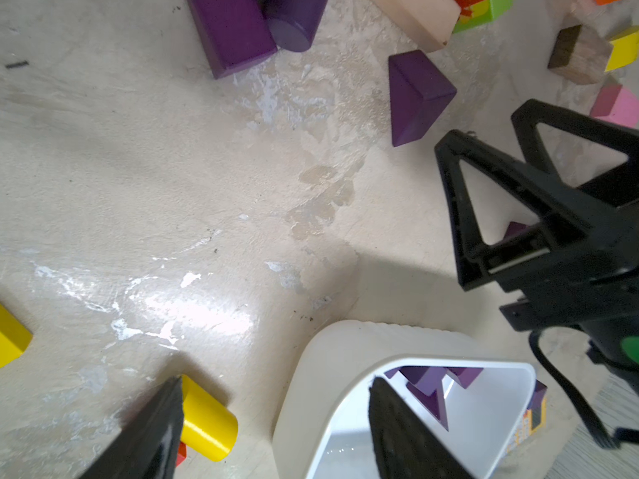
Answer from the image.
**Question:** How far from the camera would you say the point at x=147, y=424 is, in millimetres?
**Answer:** 68 millimetres.

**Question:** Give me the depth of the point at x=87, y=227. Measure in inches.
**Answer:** 5.2 inches.

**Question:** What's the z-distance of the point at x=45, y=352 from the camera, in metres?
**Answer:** 0.140 metres.

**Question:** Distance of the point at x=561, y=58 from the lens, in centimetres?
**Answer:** 26.9 centimetres.

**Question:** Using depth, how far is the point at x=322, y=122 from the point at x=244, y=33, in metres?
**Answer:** 0.072 metres.

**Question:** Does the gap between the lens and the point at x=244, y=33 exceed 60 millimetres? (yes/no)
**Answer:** Yes.

